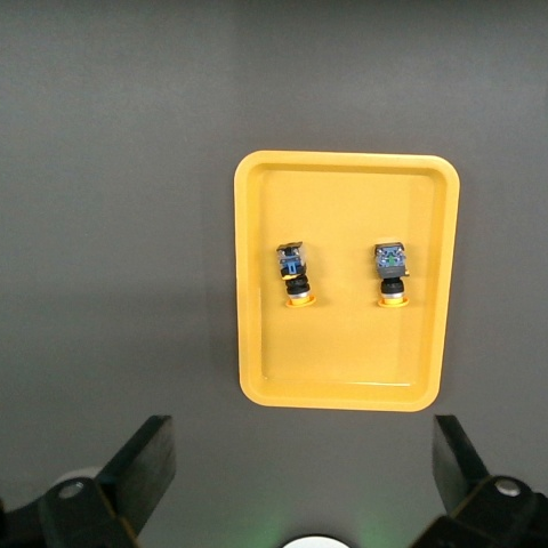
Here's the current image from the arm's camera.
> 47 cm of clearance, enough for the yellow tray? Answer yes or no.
Yes
